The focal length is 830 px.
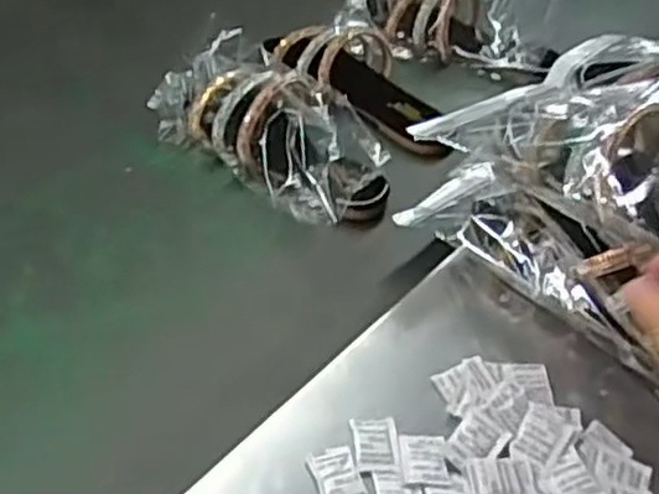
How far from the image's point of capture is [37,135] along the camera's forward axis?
2.587ft

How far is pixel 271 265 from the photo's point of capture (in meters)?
0.675

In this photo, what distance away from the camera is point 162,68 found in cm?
87.5

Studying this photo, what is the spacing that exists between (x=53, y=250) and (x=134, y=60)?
0.271m

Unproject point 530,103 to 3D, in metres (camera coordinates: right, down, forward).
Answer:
(0.154, -0.111, 0.650)

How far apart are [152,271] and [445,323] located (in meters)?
0.234

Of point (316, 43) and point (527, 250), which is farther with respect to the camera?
point (316, 43)

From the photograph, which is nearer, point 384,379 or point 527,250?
point 384,379

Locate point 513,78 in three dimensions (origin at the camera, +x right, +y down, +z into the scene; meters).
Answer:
(0.200, -0.184, 0.918)

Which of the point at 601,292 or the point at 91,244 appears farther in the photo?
the point at 91,244

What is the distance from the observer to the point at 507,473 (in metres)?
0.531

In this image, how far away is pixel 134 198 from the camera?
0.732 m

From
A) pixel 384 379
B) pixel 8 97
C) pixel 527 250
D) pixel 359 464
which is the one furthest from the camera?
pixel 8 97

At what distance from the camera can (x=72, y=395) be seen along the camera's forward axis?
1.876 ft

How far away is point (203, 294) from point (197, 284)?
0.042 feet

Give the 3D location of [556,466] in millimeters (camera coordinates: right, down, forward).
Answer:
(141, 136, 537)

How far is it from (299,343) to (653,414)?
0.251m

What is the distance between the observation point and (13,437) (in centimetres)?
54.2

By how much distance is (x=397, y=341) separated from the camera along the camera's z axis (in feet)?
2.018

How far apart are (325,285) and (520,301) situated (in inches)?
5.94

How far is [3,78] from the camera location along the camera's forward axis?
0.824m

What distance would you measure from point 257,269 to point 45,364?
0.179 m

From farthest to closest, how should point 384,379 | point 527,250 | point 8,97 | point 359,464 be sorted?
point 8,97 > point 527,250 > point 384,379 > point 359,464
